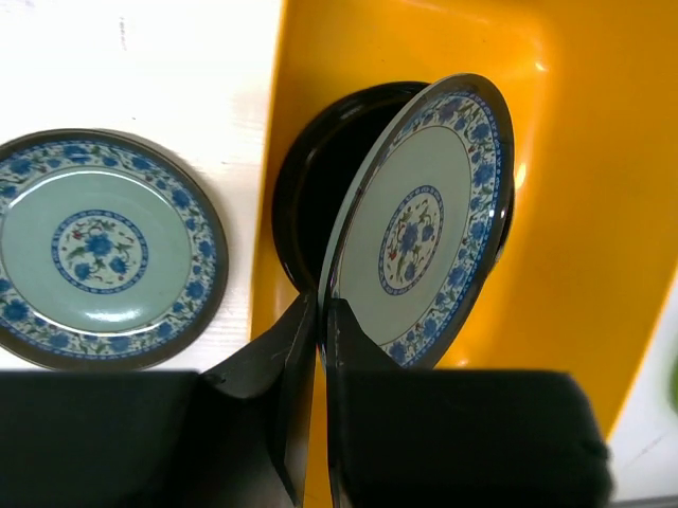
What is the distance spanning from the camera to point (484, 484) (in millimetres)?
29

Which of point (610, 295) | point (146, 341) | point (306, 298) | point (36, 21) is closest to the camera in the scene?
point (306, 298)

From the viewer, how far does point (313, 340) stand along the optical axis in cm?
11.8

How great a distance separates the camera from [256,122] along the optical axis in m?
0.253

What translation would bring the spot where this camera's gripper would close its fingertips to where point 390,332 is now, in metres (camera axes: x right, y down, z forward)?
(0.031, 0.020, 0.052)

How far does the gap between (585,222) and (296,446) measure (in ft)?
0.821

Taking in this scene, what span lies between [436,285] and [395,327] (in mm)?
36

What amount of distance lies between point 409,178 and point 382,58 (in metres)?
0.126

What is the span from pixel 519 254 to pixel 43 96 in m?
0.320

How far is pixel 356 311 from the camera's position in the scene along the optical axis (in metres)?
0.173

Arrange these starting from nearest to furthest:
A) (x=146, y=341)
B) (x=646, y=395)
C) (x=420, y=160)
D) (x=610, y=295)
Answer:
(x=420, y=160) < (x=610, y=295) < (x=146, y=341) < (x=646, y=395)

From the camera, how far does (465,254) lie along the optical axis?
229 mm

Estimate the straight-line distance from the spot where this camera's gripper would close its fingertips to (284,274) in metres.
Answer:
0.129

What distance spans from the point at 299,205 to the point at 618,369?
206mm

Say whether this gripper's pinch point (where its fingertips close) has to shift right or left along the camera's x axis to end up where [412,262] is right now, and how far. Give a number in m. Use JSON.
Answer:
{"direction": "right", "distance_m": 0.041}

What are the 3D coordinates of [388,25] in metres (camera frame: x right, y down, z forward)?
(0.030, -0.141, 0.251)

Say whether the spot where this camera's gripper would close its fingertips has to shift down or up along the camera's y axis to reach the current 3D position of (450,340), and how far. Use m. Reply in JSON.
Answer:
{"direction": "down", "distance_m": 0.030}

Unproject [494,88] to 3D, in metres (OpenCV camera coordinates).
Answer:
(0.065, -0.071, 0.173)

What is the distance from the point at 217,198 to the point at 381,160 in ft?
0.481

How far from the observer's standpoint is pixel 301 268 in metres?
0.242

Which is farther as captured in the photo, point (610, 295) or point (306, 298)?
point (610, 295)

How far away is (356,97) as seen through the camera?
0.716 feet

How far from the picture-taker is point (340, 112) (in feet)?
0.721

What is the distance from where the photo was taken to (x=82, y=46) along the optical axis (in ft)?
0.729

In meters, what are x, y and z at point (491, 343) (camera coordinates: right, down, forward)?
(0.121, 0.068, 0.331)

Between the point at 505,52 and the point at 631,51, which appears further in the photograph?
the point at 505,52

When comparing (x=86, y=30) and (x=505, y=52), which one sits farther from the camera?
(x=505, y=52)
